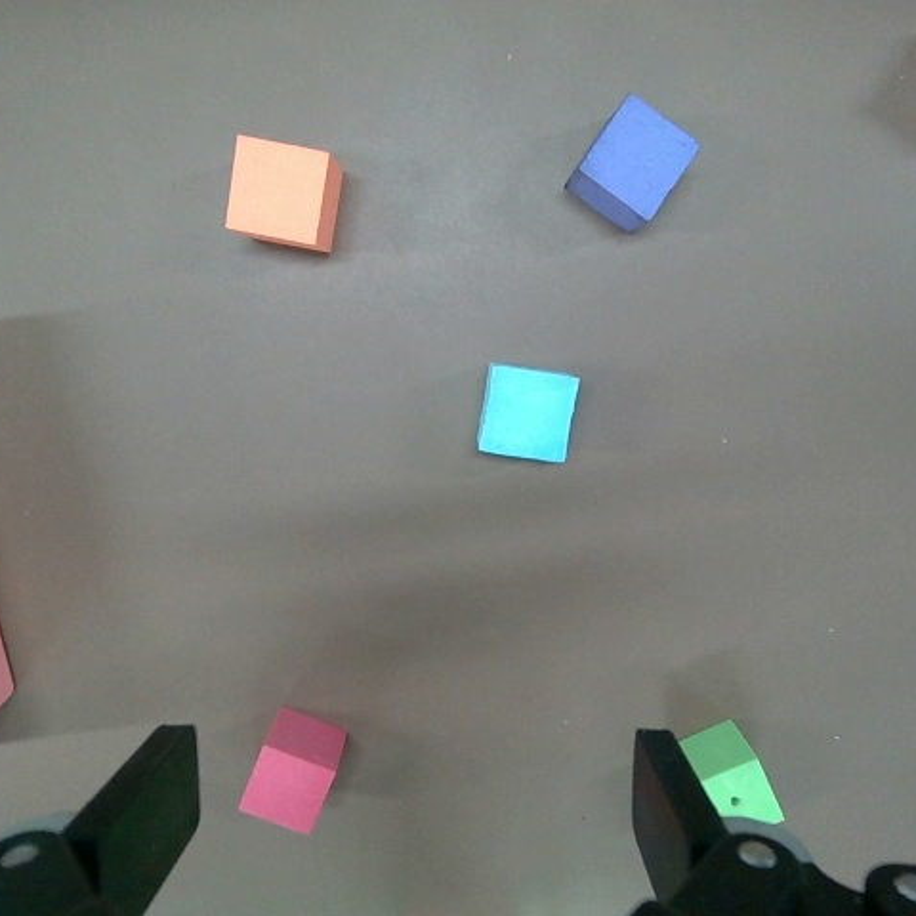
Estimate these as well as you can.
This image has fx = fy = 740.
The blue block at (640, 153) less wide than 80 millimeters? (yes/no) Yes.
